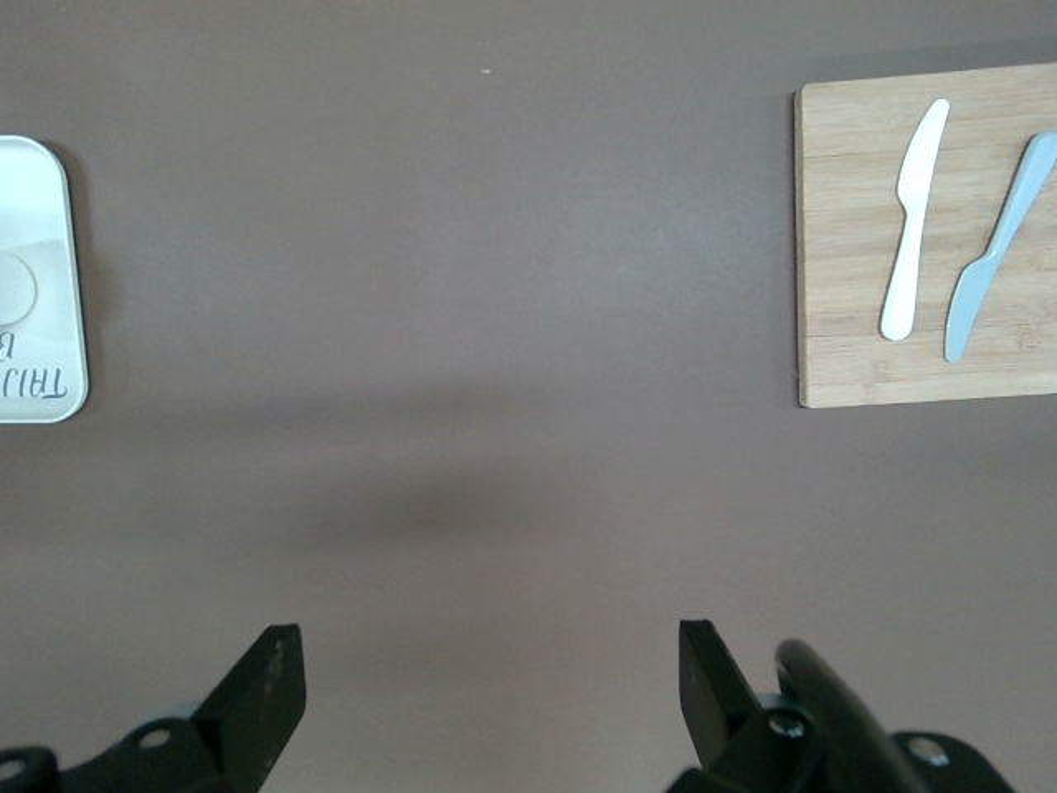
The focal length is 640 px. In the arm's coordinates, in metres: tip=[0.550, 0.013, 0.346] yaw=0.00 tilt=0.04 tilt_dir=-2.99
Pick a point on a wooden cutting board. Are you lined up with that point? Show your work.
Wooden cutting board: pixel (859, 331)
Where the gripper would land: (533, 420)
Gap right in the image ≈ 0.248 m
Gap up in the image ≈ 0.069 m
Image right, in the arm's axes = (cos(yaw), sin(yaw)) = (cos(0.00), sin(0.00)) = (1.000, 0.000)
Image up, in the arm's axes = (-sin(yaw), cos(yaw)) = (0.000, 1.000)
Move = gap right * image right + gap up * image up = 0.248 * (1.000, 0.000) + 0.069 * (0.000, 1.000) = (0.248, 0.069) m
Target = tip + move = (0.550, 0.013) + (0.248, 0.069) = (0.798, 0.082) m
Distance to move = sqrt(0.248^2 + 0.069^2) = 0.257 m
Lined up (within 0.02 m)? 0.257 >= 0.02, so no
